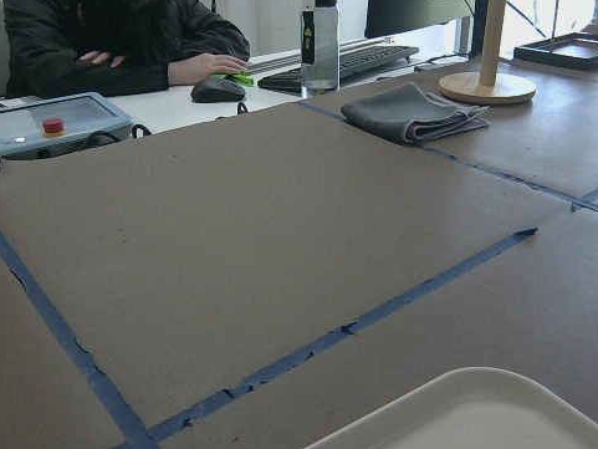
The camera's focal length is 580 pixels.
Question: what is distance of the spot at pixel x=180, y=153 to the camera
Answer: It's about 0.604 metres away.

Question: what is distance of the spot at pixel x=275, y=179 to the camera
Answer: It's about 0.539 metres away.

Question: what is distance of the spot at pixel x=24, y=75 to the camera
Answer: It's about 1.176 metres away.

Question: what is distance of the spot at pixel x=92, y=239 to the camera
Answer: It's about 0.443 metres away.

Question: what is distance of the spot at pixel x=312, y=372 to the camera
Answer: It's about 0.308 metres away.

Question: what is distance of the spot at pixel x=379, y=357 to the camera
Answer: It's about 0.317 metres away.

